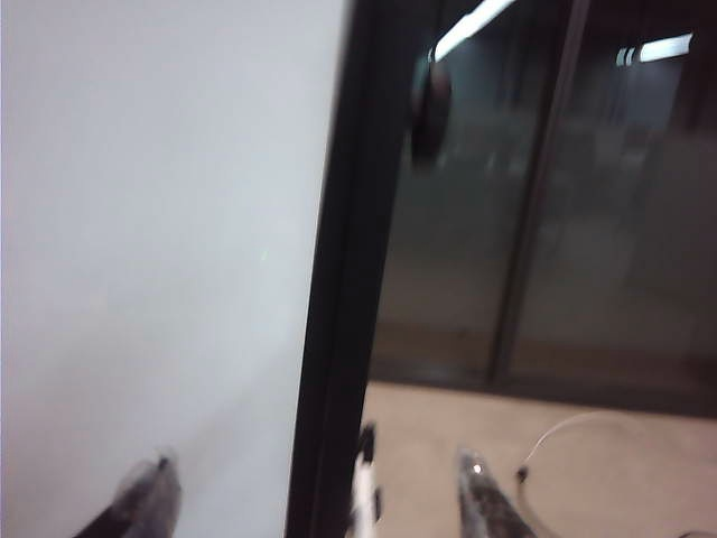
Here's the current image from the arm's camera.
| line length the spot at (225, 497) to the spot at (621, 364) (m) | 2.1 |
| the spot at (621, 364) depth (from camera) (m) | 2.1 |
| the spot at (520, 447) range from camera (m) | 1.9 |
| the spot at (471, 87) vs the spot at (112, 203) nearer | spot at (112, 203) |
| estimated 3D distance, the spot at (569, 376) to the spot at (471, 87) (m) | 1.2 |
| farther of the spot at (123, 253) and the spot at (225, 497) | spot at (225, 497) |
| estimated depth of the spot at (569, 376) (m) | 2.1 |
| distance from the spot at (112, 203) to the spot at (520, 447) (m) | 2.0 |
